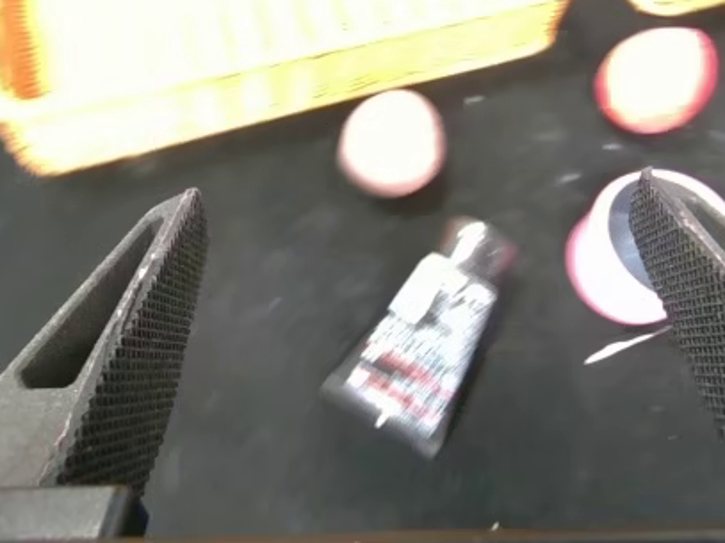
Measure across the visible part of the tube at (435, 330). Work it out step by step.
Physical size ≈ 13.2 cm
Endpoints: (375, 426), (497, 234)
Apparent size = √((497 − 375)² + (426 − 234)²) = 227 px
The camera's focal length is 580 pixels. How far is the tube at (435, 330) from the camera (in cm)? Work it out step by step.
Distance = focal length × physical size ÷ apparent size = 580 × 13.2 ÷ 227 = 33.7 cm
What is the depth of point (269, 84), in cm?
37.8
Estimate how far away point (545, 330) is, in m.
0.365
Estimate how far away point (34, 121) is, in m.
0.334
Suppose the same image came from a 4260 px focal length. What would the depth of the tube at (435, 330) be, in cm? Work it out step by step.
Distance = focal length × physical size ÷ apparent size = 4260 × 13.2 ÷ 227 = 247.7 cm
